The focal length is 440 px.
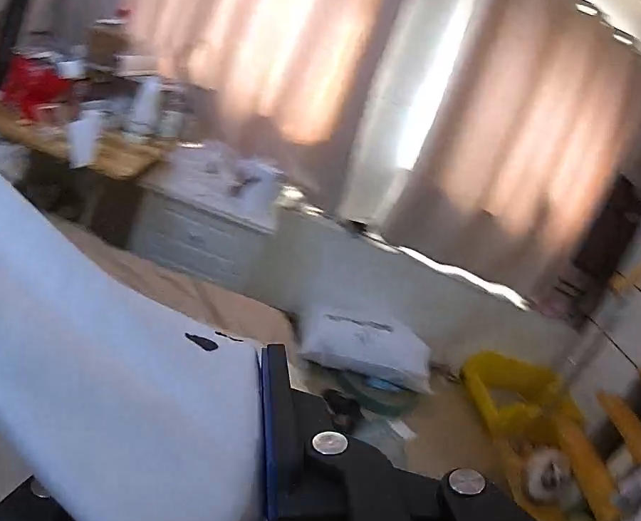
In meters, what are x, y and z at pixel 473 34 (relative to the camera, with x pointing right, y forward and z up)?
(0.682, 1.603, 0.931)

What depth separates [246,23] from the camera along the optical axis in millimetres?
1581

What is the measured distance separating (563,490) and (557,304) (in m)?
1.077

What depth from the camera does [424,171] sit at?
1841mm

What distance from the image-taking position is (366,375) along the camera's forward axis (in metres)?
1.830

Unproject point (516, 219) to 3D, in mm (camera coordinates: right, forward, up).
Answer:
(935, 1926, 179)

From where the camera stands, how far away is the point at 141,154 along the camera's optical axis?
4.355 feet

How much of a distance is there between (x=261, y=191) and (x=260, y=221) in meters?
0.110

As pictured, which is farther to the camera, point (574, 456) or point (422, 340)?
point (422, 340)

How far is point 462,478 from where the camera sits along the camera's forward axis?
7.6cm

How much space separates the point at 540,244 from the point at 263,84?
1.492 meters

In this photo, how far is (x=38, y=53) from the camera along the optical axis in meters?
1.062

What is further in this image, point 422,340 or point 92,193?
point 422,340

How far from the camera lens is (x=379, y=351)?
1.825 meters

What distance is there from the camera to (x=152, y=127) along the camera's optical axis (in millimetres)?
1438

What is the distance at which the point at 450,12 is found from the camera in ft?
5.270

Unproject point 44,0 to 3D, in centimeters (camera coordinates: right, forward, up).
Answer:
(-112.4, 133.0, 109.9)

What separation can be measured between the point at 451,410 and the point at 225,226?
1.321 m

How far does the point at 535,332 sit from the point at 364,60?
1595mm

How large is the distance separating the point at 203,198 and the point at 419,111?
98.7cm
